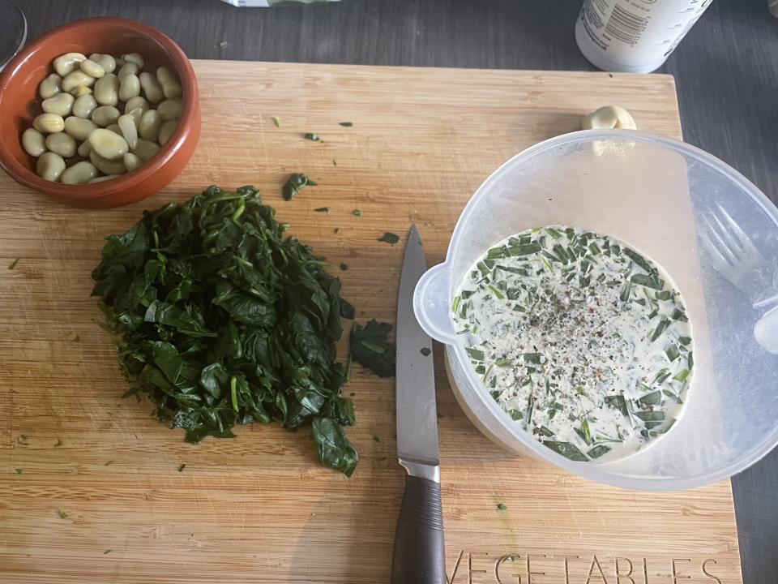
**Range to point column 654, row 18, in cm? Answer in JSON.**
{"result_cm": 50.5}

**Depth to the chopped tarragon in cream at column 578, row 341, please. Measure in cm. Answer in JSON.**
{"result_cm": 48.3}

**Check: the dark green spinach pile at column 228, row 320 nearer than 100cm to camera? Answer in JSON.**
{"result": true}

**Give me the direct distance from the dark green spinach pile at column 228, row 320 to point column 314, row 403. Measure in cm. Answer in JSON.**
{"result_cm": 5.8}

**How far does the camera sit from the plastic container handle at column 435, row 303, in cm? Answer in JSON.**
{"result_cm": 43.4}

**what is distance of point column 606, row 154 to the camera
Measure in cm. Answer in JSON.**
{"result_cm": 48.4}

